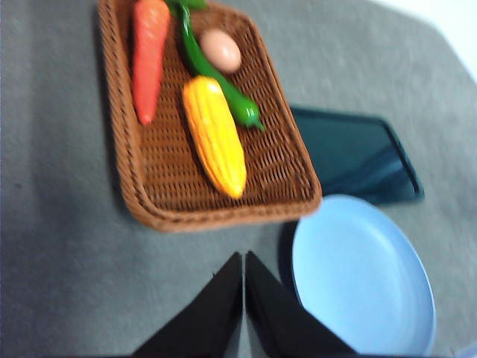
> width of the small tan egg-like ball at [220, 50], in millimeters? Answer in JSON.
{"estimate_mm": 42}
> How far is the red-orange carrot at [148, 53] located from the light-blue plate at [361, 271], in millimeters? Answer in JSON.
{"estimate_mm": 343}
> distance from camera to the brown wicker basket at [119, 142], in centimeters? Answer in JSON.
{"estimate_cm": 27.2}
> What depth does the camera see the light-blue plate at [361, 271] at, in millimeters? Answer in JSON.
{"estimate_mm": 405}
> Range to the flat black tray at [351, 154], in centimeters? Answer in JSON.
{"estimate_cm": 50.9}
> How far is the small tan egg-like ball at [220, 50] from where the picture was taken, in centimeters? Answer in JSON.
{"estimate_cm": 41.6}
